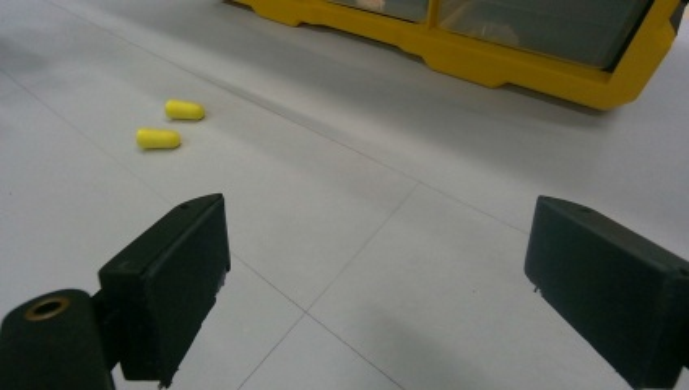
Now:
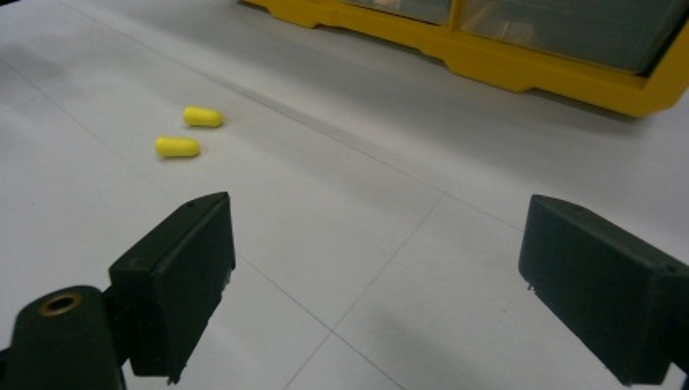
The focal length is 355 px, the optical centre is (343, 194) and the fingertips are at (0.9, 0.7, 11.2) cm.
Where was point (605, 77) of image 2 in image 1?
[573, 72]
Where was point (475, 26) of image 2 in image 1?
[451, 24]
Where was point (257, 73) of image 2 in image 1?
[240, 69]
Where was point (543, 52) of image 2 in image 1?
[517, 49]
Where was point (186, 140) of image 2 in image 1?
[168, 132]
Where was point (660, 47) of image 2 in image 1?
[622, 44]
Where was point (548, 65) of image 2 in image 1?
[521, 61]
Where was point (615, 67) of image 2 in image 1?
[582, 62]
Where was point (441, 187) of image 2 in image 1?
[420, 179]
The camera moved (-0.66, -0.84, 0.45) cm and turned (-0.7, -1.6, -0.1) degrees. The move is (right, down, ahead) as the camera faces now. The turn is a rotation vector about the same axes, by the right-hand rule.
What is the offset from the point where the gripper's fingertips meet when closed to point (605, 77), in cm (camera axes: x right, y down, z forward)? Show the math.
In image 1: (573, 72)
Lens distortion: small
With the camera's turn undone = (573, 72) rotated by (0.7, 1.6, 0.1) degrees = (589, 65)
Disparity in x = 589 - 605 = -16 px
Pixels from centre = 589 - 343 = 246 px
Depth = (focal length * move right - pixels from centre * move ahead) / disparity = (355 * (-0.66) - 246 * 0.45) / (-16) = (-234.3 - 110.7) / (-16) = -345 / (-16) = 21.6 cm
Right of the camera: about 16.1 cm
Down from the camera: about -7.2 cm
Offset = (right, down, depth) - fingertips = (16.1, -7.2, 21.6) - (0.9, 0.7, 11.2) = (15.2, -7.9, 10.4) cm
Would the fingertips close on that exact spot? no
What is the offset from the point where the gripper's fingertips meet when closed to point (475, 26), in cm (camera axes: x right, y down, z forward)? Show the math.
In image 1: (451, 24)
Lens distortion: small, but the parallax is too slight for a reliable depth
Estimated depth: about 24.1 cm
Right of the camera = (x - centre x) * depth / focal length = (475 - 343) * 24.1 / 355 = 9.0 cm
Down from the camera = (y - centre y) * depth / focal length = (26 - 194) * 24.1 / 355 = -11.4 cm
Offset = (right, down, depth) - fingertips = (9.0, -11.4, 24.1) - (0.9, 0.7, 11.2) = (8.1, -12.1, 12.9) cm
Would the fingertips close on that exact spot? no
